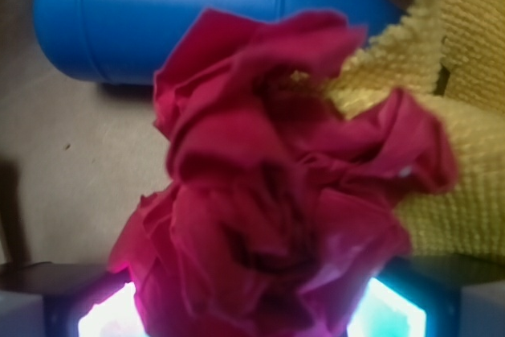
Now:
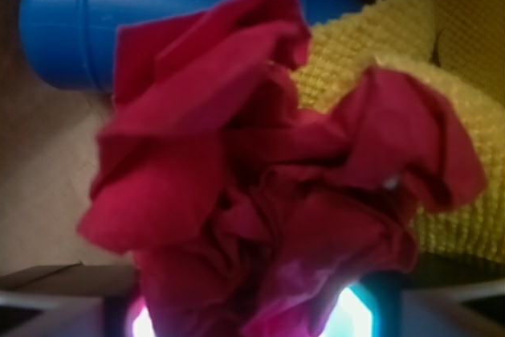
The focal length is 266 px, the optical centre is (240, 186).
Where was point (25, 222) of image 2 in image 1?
[23, 105]
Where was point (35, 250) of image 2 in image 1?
[27, 132]
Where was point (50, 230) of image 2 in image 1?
[45, 115]
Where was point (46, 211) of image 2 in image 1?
[44, 97]
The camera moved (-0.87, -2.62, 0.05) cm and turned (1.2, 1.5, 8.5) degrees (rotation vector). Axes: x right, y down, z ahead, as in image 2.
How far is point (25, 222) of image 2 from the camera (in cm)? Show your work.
Same point in image 1: (23, 105)
Lens distortion: too large to triangulate
Depth: about 8.2 cm
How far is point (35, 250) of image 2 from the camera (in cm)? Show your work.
Same point in image 1: (27, 132)
Lens distortion: too large to triangulate
Depth: about 8.1 cm
